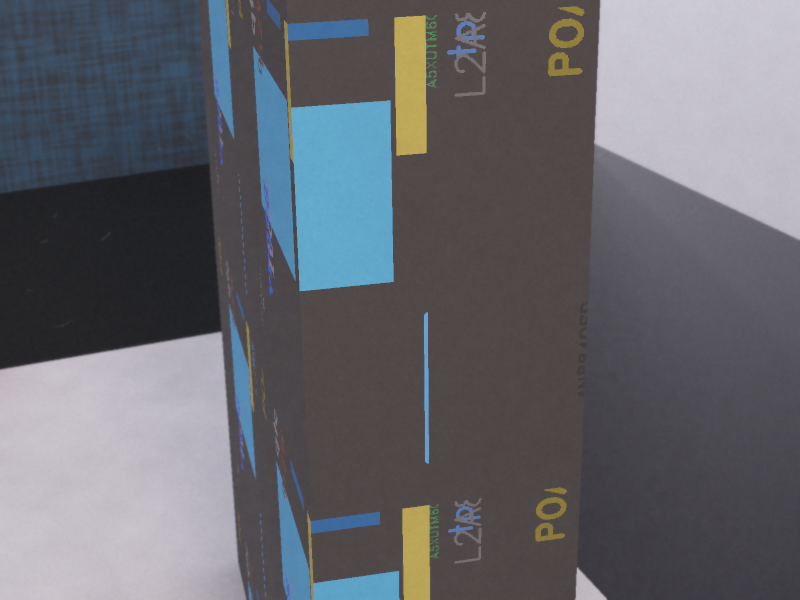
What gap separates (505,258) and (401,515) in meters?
0.058

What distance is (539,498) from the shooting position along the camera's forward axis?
0.287 m

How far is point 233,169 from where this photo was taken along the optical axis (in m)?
0.361

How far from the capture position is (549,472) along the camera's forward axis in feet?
0.934

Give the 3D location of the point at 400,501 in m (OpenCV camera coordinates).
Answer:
(0.000, 0.041, 0.279)

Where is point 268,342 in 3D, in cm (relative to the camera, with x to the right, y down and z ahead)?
(-3.1, 1.0, 32.0)

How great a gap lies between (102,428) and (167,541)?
0.099 m

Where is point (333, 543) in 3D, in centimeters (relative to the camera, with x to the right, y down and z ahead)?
(-1.4, 4.9, 27.9)

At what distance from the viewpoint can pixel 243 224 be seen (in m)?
0.349

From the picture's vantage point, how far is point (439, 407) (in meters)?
0.273

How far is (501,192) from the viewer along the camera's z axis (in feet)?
0.848

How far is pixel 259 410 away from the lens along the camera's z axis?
358 mm

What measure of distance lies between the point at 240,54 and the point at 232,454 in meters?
0.189

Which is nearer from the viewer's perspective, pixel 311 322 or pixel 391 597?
pixel 311 322

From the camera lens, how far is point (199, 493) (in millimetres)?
543

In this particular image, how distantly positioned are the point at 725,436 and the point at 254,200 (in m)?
0.324

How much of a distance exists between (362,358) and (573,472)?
2.13 inches

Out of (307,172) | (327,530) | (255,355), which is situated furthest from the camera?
(255,355)

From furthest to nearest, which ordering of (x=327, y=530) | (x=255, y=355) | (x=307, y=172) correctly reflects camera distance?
(x=255, y=355), (x=327, y=530), (x=307, y=172)

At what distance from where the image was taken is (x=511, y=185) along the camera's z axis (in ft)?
0.847

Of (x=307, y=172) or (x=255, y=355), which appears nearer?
(x=307, y=172)

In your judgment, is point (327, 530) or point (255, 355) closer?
point (327, 530)

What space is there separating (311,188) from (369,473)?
6.1 cm
